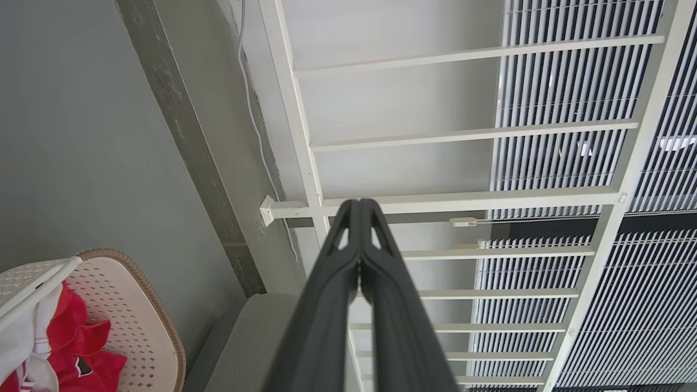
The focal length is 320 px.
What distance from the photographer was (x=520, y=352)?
1211mm

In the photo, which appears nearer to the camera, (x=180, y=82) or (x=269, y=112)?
(x=180, y=82)

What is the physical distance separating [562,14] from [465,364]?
4.093 ft

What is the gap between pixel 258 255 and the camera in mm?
899

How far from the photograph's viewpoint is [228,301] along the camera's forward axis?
86.5cm

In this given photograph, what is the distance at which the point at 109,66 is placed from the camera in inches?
20.77

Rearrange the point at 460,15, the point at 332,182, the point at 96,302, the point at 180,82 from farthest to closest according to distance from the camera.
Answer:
the point at 332,182 > the point at 460,15 > the point at 180,82 > the point at 96,302

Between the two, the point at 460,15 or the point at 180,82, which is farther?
the point at 460,15

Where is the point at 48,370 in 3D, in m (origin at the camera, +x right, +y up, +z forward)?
(-0.350, -0.204, 0.347)

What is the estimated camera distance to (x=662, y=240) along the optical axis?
37.89 inches

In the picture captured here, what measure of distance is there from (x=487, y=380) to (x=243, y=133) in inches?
52.26

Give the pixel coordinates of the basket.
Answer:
(128, 350)

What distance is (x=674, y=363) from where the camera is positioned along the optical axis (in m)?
1.242

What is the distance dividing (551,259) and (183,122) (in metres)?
1.106

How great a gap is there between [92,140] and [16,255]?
201 mm

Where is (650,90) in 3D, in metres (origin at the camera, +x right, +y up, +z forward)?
(0.666, 0.232, 0.668)

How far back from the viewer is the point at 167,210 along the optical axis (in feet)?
2.154

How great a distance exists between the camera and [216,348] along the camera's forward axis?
2.208 feet
